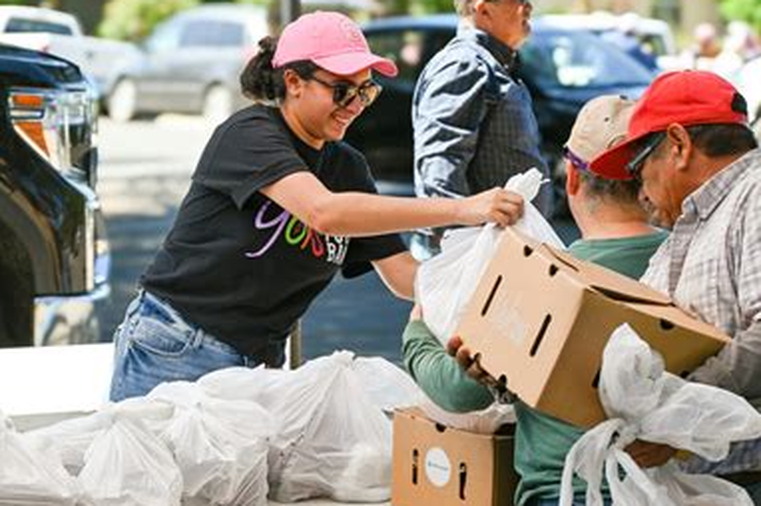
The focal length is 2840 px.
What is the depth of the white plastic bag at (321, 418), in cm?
620.3
